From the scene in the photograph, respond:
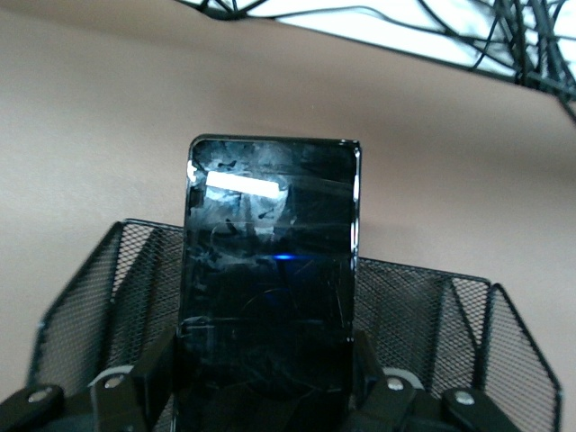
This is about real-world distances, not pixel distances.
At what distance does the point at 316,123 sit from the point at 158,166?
0.14 m

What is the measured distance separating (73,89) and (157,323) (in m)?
0.20

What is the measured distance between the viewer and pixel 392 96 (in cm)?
30.5

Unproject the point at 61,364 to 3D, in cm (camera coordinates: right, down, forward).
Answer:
(-10.8, 7.0, 16.3)

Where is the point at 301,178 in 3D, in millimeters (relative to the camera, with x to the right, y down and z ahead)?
(5, -16, 144)

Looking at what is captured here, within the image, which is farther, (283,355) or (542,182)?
(542,182)

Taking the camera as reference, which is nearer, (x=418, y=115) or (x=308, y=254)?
(x=308, y=254)

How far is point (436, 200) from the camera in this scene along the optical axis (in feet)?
0.99

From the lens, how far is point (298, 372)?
140mm

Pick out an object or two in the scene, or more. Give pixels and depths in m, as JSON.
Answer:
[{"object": "black phone", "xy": [269, 297], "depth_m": 0.142}]

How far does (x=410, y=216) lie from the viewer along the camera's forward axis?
297mm

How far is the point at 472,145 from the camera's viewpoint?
1.014 feet

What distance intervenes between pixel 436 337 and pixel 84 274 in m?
0.26

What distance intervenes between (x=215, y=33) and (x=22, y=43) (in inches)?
6.00

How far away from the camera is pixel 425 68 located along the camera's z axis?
12.22 inches

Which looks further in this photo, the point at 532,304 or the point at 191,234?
the point at 532,304

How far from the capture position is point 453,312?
27.3 cm

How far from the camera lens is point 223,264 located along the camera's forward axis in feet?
0.47
